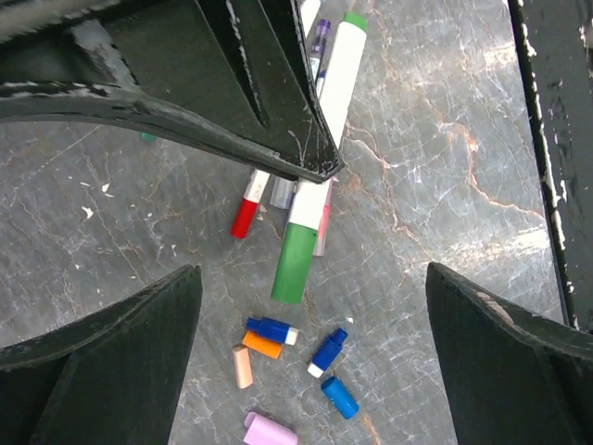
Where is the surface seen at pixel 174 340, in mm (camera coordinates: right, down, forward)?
(-36, 36, 122)

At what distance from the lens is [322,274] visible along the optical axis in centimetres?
31.2

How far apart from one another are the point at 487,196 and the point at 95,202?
307mm

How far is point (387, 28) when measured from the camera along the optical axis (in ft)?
0.956

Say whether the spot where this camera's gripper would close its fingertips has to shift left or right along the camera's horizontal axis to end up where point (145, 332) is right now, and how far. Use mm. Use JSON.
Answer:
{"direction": "left", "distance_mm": 44}

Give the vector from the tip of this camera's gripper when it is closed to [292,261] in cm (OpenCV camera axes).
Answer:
(-0.7, -0.4, 0.3)

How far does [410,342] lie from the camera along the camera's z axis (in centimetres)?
30.9

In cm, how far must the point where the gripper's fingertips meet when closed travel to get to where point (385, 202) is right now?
16.9

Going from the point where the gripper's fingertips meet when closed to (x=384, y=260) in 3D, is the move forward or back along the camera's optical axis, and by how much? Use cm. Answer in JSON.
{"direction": "forward", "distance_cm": 15.7}

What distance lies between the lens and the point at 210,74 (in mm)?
120

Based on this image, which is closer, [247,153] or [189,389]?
[247,153]

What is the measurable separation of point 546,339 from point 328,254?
9.25 inches

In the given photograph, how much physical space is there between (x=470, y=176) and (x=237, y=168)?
0.580ft

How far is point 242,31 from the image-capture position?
119mm

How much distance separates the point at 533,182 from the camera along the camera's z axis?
0.288 meters

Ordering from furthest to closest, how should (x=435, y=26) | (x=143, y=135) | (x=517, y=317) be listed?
(x=143, y=135) → (x=435, y=26) → (x=517, y=317)

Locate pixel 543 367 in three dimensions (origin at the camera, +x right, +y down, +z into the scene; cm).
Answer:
(4.5, 2.6, 6.9)

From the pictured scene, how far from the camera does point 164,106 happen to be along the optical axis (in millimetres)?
105

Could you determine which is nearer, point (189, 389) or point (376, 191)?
point (376, 191)

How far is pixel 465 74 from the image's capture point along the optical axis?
0.943ft

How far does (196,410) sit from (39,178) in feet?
0.750

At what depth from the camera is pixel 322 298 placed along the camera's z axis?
31.4 centimetres

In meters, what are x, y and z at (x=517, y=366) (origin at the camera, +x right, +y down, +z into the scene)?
(0.045, 0.029, 0.078)

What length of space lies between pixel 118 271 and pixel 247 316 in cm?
11.2

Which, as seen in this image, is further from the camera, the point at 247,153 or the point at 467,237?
the point at 467,237

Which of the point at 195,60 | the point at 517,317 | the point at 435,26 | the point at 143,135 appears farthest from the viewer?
the point at 143,135

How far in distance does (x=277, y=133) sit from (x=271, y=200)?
0.171 meters
